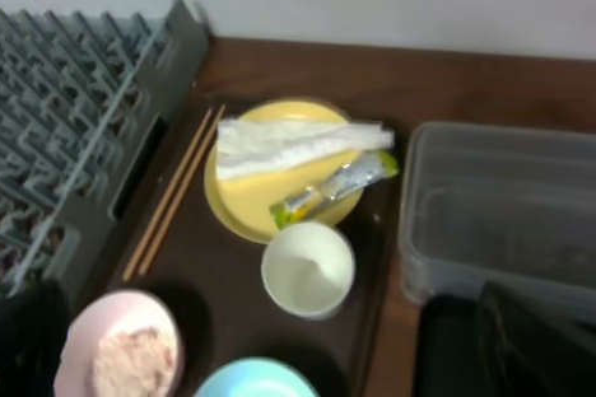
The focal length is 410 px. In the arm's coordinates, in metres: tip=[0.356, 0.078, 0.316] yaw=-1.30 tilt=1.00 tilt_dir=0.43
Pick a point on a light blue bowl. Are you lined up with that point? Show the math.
Light blue bowl: at (257, 377)
Where the gripper would land if it went straight down: (353, 394)
Error right in the image ≈ -0.078 m
Error up in the image ≈ 0.012 m
Image right, in the arm's axes = (cos(yaw), sin(yaw)) = (cos(-1.30), sin(-1.30)) = (0.267, -0.964)
Image up, in the arm's axes = (-sin(yaw), cos(yaw)) = (0.964, 0.267)
Move = error right · image right + error up · image up = -0.078 · (0.267, -0.964) + 0.012 · (0.964, 0.267) = (-0.009, 0.078) m
Target = tip + move = (0.356, 0.078) + (-0.009, 0.078) = (0.347, 0.156) m
Distance to move = √((-0.009)² + 0.078²) = 0.079 m
Lined up (within 0.02 m)? 0.079 ≥ 0.02, so no
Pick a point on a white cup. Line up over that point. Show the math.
White cup: at (308, 258)
Where the gripper would land if it went straight down: (353, 394)
Error right in the image ≈ -0.028 m
Error up in the image ≈ 0.113 m
Image right, in the arm's axes = (cos(yaw), sin(yaw)) = (cos(-1.30), sin(-1.30)) = (0.267, -0.964)
Image up, in the arm's axes = (-sin(yaw), cos(yaw)) = (0.964, 0.267)
Move = error right · image right + error up · image up = -0.028 · (0.267, -0.964) + 0.113 · (0.964, 0.267) = (0.101, 0.057) m
Target = tip + move = (0.356, 0.078) + (0.101, 0.057) = (0.457, 0.135) m
Distance to move = √(0.101² + 0.057²) = 0.116 m
Lined up to begin with (within 0.02 m)? 0.116 ≥ 0.02, so no
